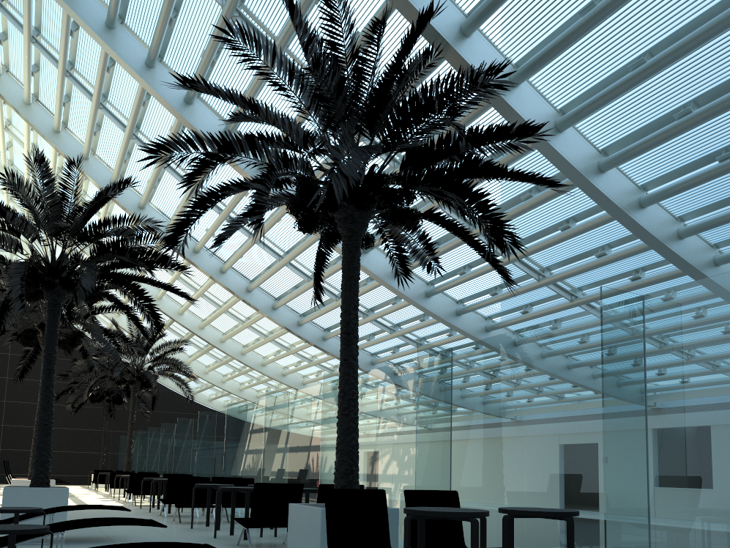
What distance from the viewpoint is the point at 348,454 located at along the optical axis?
7484 mm

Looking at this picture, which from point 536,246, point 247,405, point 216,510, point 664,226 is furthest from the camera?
point 247,405

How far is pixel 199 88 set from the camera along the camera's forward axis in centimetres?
780

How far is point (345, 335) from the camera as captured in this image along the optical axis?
7.99 meters

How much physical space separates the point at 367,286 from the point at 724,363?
1189 cm

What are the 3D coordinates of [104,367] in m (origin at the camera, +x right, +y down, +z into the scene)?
(-9.28, 3.29, 22.47)

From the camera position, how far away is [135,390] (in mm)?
24415

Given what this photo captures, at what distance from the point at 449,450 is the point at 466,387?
31.8 inches

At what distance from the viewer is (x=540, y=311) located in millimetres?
14492

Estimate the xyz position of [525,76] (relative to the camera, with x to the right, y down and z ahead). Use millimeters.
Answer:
(2202, -2653, 9446)

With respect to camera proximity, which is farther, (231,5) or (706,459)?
(231,5)

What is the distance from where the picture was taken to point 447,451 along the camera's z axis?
762 centimetres

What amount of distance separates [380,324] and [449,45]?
1021cm

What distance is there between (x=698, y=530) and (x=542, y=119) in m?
6.58

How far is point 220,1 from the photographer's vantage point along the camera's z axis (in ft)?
37.6

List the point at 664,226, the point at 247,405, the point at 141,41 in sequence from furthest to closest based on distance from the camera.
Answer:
the point at 247,405 > the point at 141,41 > the point at 664,226

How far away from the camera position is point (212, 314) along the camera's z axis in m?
23.9

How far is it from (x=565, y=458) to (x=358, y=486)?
2.64m

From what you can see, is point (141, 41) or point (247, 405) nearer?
point (141, 41)

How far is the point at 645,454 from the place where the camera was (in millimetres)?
5204

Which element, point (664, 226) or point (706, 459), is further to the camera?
point (664, 226)

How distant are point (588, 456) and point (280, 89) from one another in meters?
5.33

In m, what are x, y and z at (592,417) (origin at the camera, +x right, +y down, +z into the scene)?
(2.12, 1.33, 5.82)
